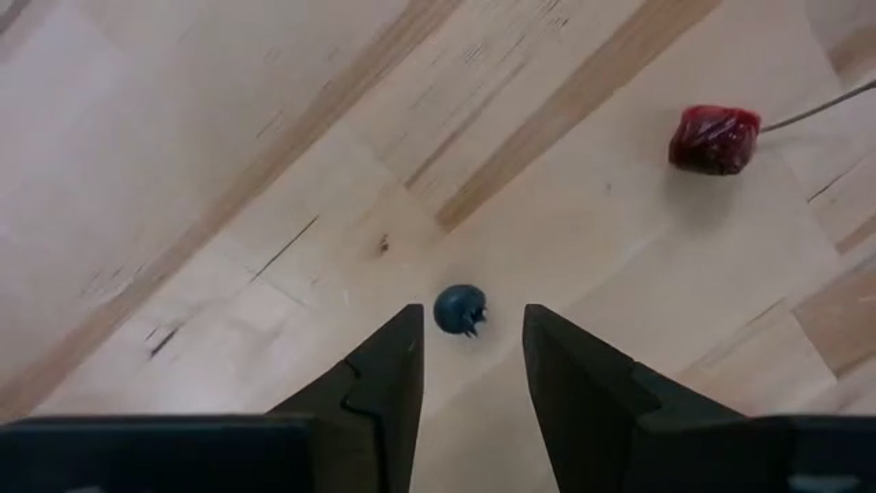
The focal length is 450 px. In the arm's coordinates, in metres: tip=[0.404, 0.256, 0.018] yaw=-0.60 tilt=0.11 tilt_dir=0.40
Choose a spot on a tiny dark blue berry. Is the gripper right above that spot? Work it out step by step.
Tiny dark blue berry: at (460, 308)
Going straight down, the gripper lands at: (473, 302)
Offset right in the image ≈ -0.004 m
Offset up in the image ≈ -0.001 m
Image right, in the arm's axes = (cos(yaw), sin(yaw)) = (cos(-0.60), sin(-0.60)) = (0.825, -0.565)
Image up, in the arm's axes = (-sin(yaw), cos(yaw)) = (0.565, 0.825)
Move = offset right × image right + offset up × image up = -0.004 × (0.825, -0.565) + (-0.001) × (0.565, 0.825) = (-0.004, 0.001) m
New position = tip + move = (0.404, 0.256) + (-0.004, 0.001) = (0.400, 0.257) m
Length of the move = √((-0.004)² + 0.001²) = 0.004 m
Lined up (within 0.02 m)? 0.004 < 0.02, so yes
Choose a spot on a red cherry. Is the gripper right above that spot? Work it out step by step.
Red cherry: at (713, 140)
Going straight down, the gripper lands at: (473, 302)
Offset right in the image ≈ 0.059 m
Offset up in the image ≈ 0.044 m
Image right, in the arm's axes = (cos(yaw), sin(yaw)) = (cos(-0.60), sin(-0.60)) = (0.825, -0.565)
Image up, in the arm's axes = (-sin(yaw), cos(yaw)) = (0.565, 0.825)
Move = offset right × image right + offset up × image up = 0.059 × (0.825, -0.565) + 0.044 × (0.565, 0.825) = (0.074, 0.003) m
New position = tip + move = (0.404, 0.256) + (0.074, 0.003) = (0.478, 0.259) m
Length of the move = √(0.074² + 0.003²) = 0.074 m
Lined up (within 0.02 m)? 0.074 ≥ 0.02, so no
